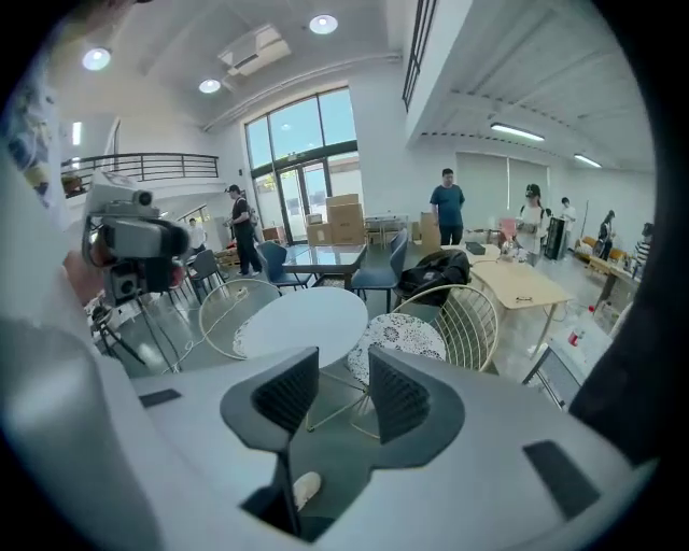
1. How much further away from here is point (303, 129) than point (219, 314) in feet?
approx. 6.4 ft
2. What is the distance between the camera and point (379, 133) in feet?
approx. 11.1 ft
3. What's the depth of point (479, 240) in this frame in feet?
approx. 11.7 ft
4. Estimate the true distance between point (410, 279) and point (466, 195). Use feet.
approx. 13.5 ft
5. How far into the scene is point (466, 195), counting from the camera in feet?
approx. 11.4 ft
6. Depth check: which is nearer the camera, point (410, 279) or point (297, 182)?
point (410, 279)
